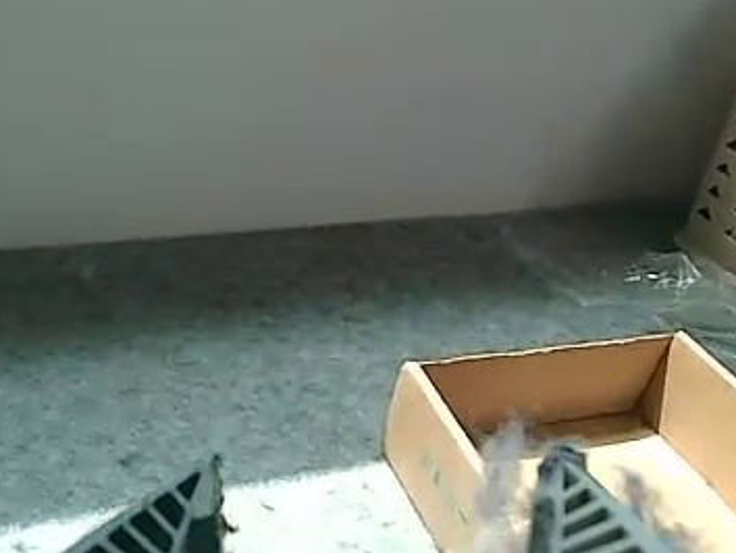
The estimated depth of the point at (98, 59) from the camera is 477 mm.
Along the camera's viewing axis, the point at (48, 32) is 459 mm out.
Comparing the point at (585, 3) and the point at (1, 173), the smaller distance from the camera belongs to the point at (1, 173).
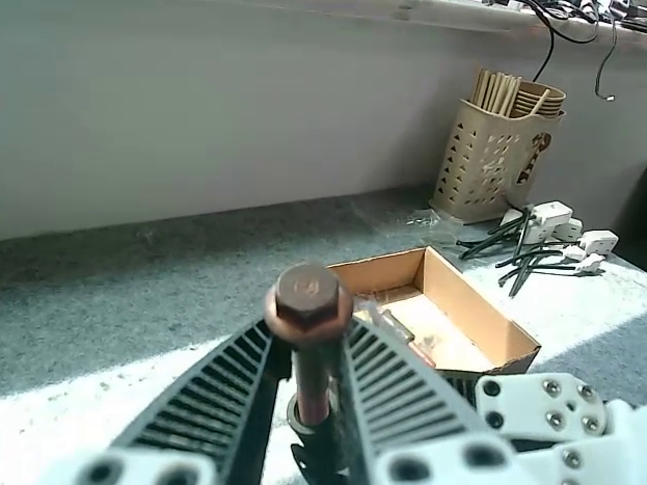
The estimated depth of the point at (449, 28) from the camera is 602 mm.
Along the camera's viewing axis, the point at (92, 248) is 489 mm out.
Comparing the point at (364, 438) and the point at (585, 204), the smaller distance from the camera belongs to the point at (364, 438).
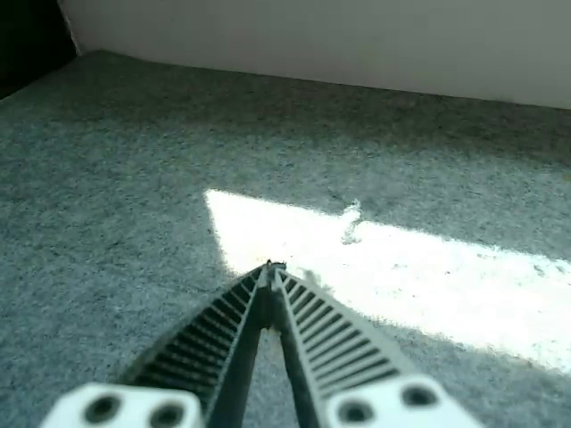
The estimated depth of the point at (296, 97) from the camera is 436 mm.
Along the camera's viewing axis, the point at (268, 47) is 457 mm out.
Comparing the point at (480, 407) and the point at (392, 411), the smaller distance from the camera belongs to the point at (392, 411).
